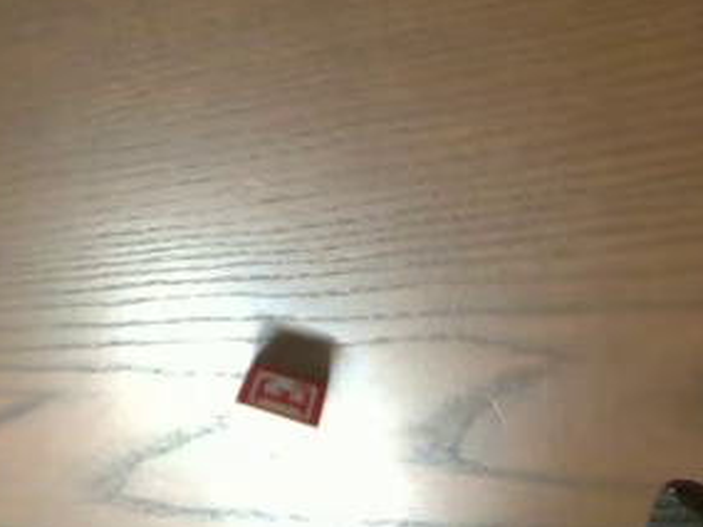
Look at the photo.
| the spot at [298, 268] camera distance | 28.7 centimeters. |
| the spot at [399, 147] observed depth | 26.8 centimeters. |
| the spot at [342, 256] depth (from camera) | 28.4 centimeters. |
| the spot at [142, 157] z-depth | 27.7 centimeters. |
